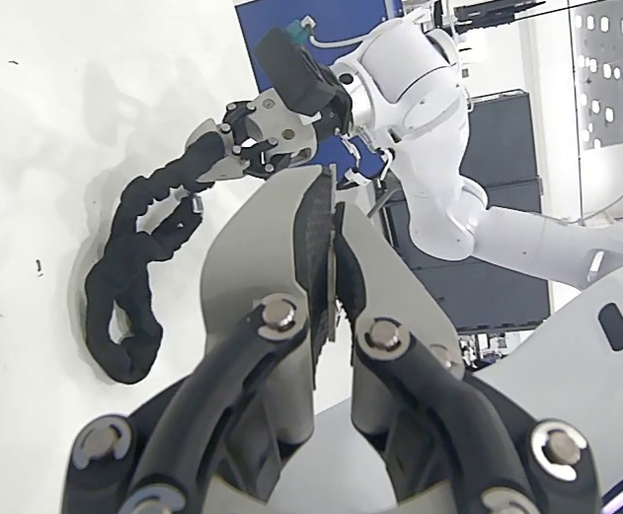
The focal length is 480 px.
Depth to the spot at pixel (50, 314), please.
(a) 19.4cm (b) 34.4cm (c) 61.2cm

b

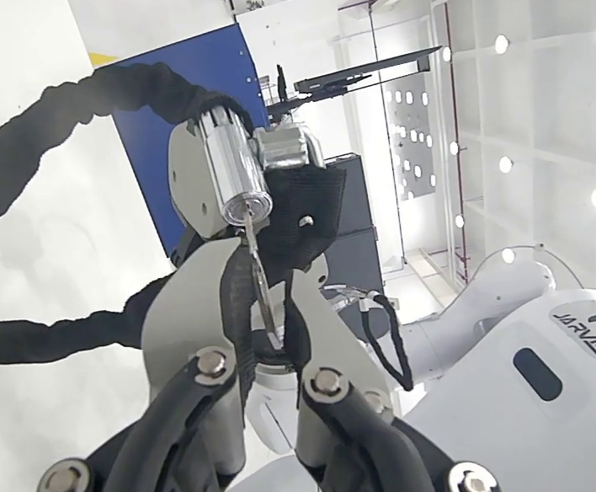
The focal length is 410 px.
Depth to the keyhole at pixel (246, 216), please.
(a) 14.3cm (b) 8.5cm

a

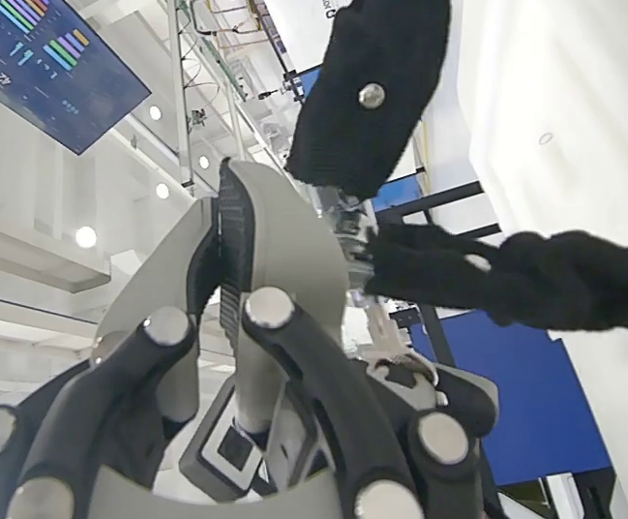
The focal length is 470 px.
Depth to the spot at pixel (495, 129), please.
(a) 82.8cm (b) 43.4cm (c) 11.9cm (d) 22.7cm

b

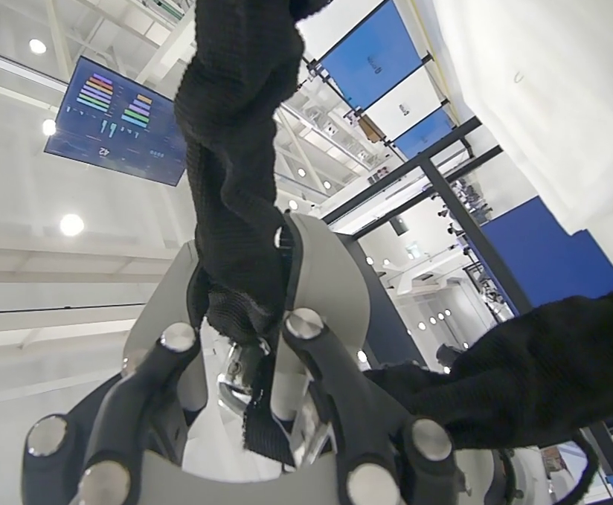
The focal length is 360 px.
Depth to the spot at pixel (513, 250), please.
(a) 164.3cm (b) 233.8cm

b

